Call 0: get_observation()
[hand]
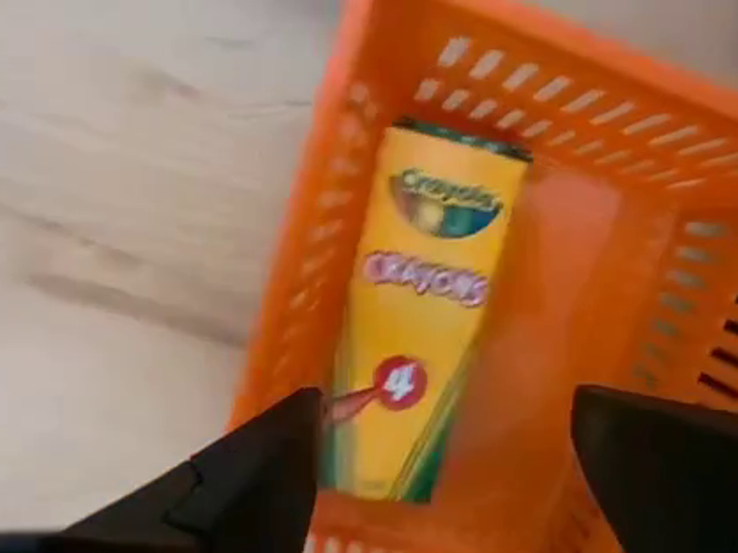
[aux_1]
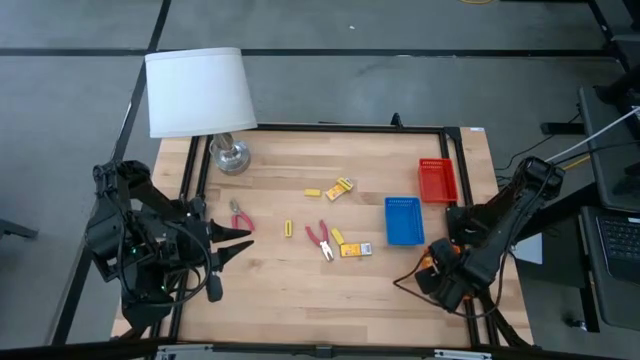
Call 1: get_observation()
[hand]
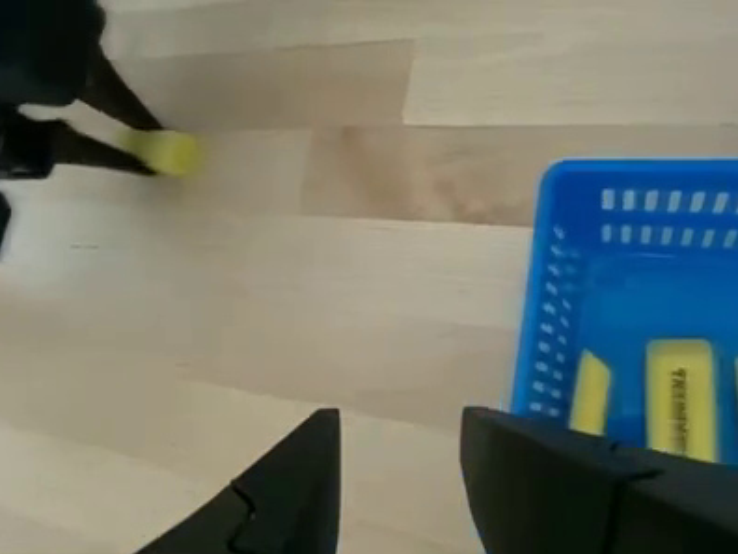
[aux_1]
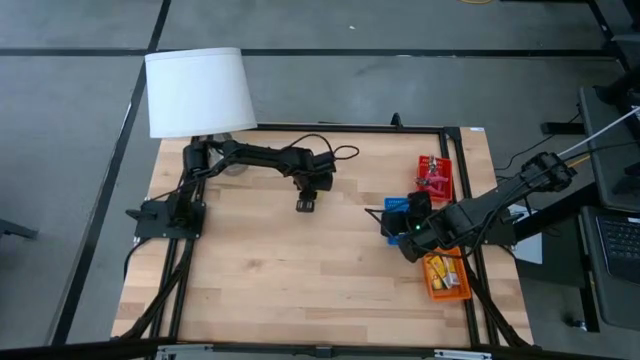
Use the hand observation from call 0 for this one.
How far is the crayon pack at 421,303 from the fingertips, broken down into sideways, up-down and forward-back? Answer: Left by 0.6cm / up by 1.0cm / forward by 3.4cm
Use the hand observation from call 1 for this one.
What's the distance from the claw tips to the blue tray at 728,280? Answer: 18.0cm
